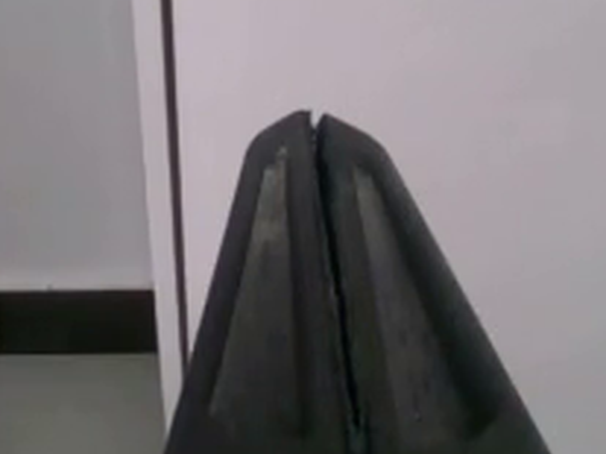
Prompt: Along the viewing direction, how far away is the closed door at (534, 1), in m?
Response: 0.325 meters.

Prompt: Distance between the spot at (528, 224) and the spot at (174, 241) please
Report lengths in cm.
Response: Roughly 14.1 centimeters.

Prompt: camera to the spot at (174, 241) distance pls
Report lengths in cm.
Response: 38.3 centimeters from the camera.

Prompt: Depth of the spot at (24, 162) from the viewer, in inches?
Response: The depth is 27.4 inches.

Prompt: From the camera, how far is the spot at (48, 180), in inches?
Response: The spot at (48, 180) sits about 27.9 inches away.

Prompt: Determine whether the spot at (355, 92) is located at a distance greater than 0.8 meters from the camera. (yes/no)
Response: no

